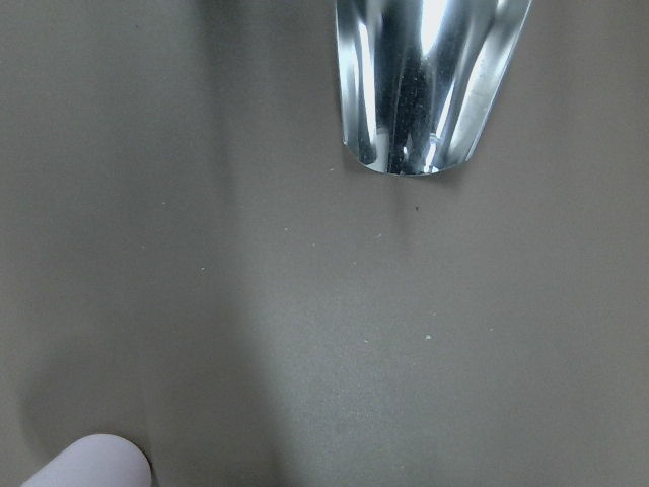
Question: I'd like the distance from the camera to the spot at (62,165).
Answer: approx. 26.9 centimeters

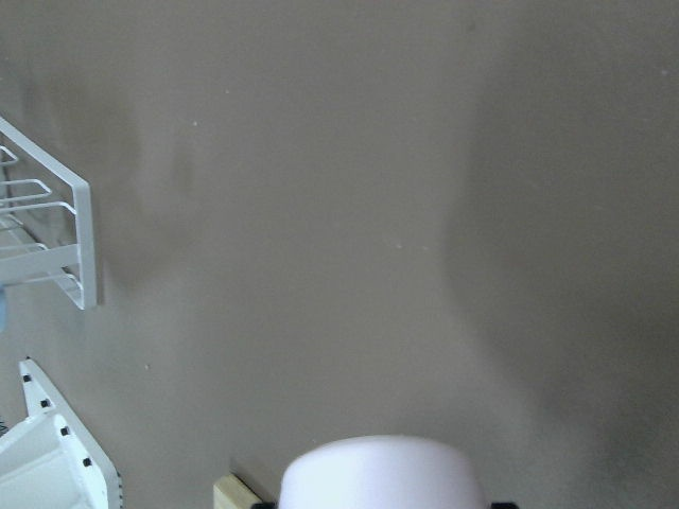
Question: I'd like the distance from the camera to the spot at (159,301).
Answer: approx. 39.8 centimeters

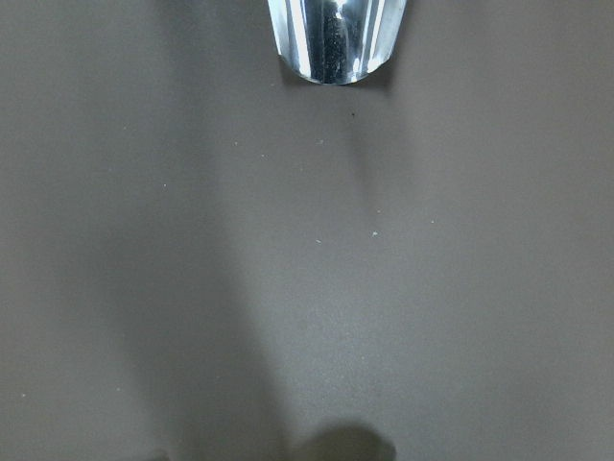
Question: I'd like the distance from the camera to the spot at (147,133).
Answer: approx. 29.1 centimeters

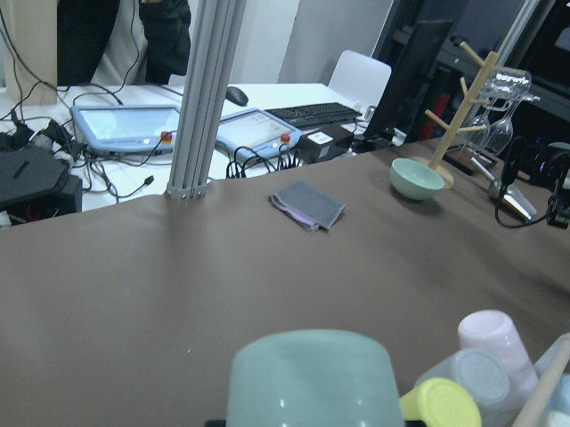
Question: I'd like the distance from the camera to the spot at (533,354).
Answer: approx. 67.7 centimeters

